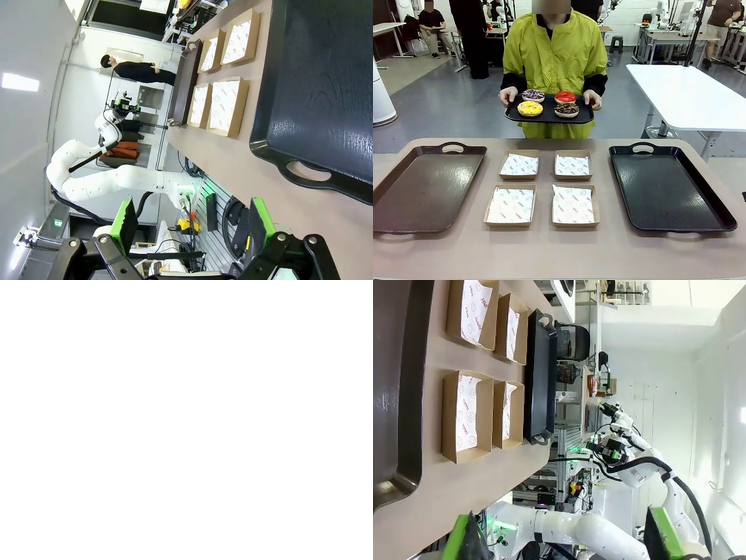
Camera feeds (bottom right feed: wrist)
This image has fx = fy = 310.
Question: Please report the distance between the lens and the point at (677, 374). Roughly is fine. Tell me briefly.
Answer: Its depth is about 4585 mm.

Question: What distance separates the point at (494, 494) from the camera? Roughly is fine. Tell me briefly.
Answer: I'd say 671 mm.

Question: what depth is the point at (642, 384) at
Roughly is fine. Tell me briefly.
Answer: 4744 mm, roughly.

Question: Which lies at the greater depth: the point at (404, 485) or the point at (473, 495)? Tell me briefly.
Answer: The point at (473, 495) is farther.

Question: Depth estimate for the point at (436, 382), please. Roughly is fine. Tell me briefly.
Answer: It's roughly 439 mm from the lens.

